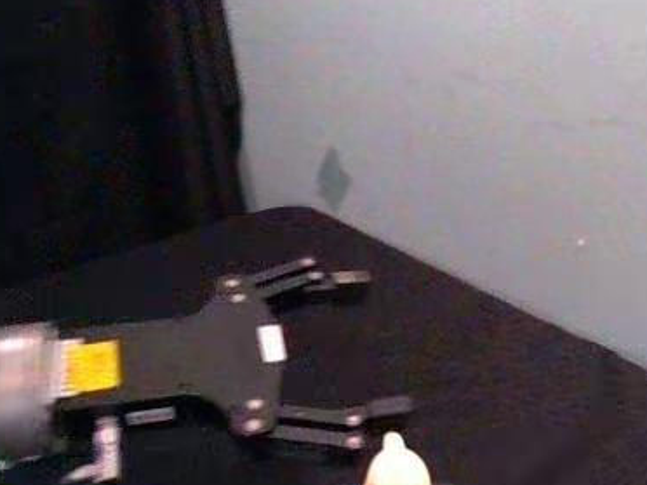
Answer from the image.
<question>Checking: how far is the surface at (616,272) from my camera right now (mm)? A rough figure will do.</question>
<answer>Roughly 477 millimeters.</answer>
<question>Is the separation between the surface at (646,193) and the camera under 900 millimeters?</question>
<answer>Yes.</answer>
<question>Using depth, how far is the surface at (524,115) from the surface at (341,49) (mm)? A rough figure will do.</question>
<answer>Roughly 236 millimeters.</answer>
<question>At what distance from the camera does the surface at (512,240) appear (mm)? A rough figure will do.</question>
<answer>Roughly 559 millimeters.</answer>
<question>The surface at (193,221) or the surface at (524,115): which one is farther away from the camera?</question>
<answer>The surface at (193,221).</answer>
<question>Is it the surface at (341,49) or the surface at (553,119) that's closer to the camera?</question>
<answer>The surface at (553,119).</answer>
